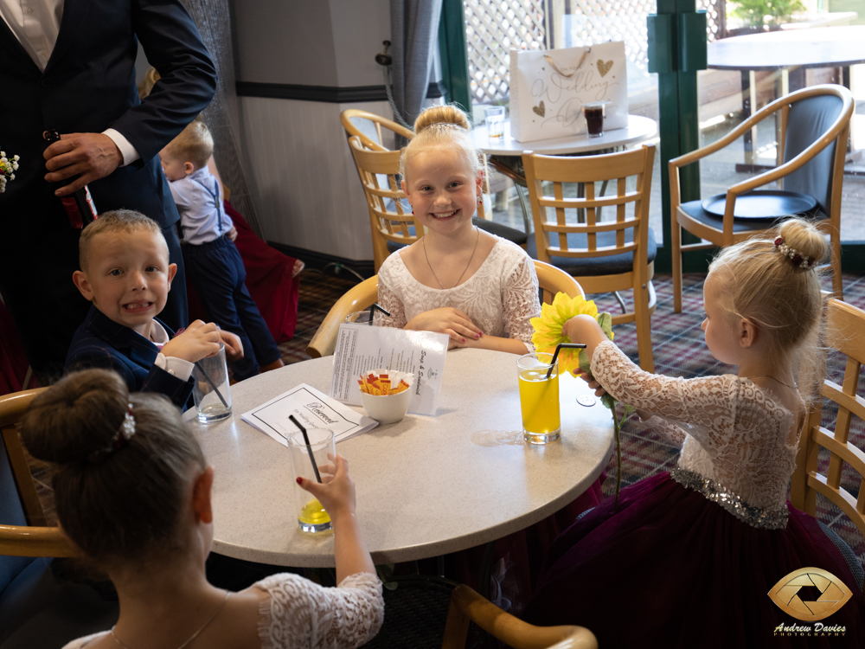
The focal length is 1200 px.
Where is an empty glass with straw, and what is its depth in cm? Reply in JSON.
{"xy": [310, 469], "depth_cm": 168.5}
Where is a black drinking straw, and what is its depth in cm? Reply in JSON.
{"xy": [307, 446], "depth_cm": 167.0}
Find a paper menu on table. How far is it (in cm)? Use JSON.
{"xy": [306, 414], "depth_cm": 197.7}
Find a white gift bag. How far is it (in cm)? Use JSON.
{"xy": [566, 89], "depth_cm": 383.2}
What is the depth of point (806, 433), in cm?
198.5
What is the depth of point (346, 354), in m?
2.020
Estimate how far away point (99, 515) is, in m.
1.430
